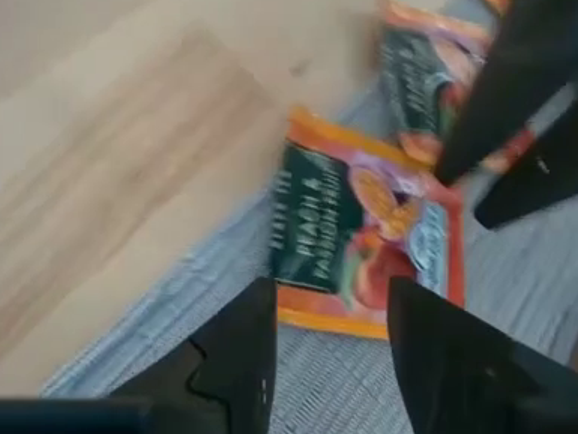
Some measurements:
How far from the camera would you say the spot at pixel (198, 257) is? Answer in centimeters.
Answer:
That's 12.7 cm.
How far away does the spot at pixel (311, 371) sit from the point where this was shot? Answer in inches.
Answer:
Maybe 5.3 in.
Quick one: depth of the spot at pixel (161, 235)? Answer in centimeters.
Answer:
The spot at pixel (161, 235) sits about 12.3 cm away.
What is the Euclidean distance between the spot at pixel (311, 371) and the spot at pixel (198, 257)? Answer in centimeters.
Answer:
4.5 cm
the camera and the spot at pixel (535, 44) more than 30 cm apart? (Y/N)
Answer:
N.
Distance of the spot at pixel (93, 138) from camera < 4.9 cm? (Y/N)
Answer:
N.
